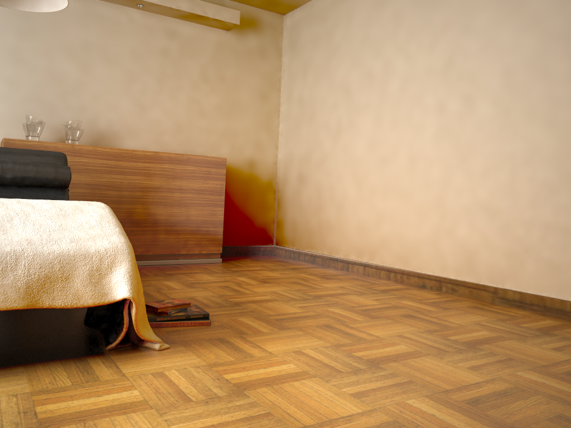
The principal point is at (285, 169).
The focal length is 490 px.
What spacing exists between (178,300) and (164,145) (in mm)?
2392

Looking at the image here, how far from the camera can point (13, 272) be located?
4.96 ft

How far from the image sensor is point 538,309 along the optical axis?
8.72 ft

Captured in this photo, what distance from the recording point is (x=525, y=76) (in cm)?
282

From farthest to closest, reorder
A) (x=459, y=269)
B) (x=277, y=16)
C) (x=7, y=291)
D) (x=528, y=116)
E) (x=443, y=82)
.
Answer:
(x=277, y=16), (x=443, y=82), (x=459, y=269), (x=528, y=116), (x=7, y=291)

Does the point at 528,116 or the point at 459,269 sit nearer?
the point at 528,116

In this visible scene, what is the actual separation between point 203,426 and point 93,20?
12.3 ft

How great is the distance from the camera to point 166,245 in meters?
3.93

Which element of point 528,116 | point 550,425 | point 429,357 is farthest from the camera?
point 528,116

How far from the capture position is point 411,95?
3.55 metres

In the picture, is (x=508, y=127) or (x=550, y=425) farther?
(x=508, y=127)

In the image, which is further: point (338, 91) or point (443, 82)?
point (338, 91)

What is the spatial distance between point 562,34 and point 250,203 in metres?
3.05

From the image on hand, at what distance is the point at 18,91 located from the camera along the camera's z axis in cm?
379

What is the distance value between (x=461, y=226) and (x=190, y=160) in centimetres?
216

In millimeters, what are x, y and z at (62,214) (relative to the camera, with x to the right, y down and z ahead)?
(-835, 167, 1846)

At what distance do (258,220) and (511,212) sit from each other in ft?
8.53

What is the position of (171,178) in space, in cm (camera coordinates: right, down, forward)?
(-92, 7, 397)

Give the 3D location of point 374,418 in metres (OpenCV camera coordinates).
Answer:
(0.23, 0.64, 1.26)

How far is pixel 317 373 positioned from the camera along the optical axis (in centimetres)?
158

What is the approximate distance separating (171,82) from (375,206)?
2135 mm

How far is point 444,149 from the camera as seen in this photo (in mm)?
3270

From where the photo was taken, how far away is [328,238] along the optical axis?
425 cm
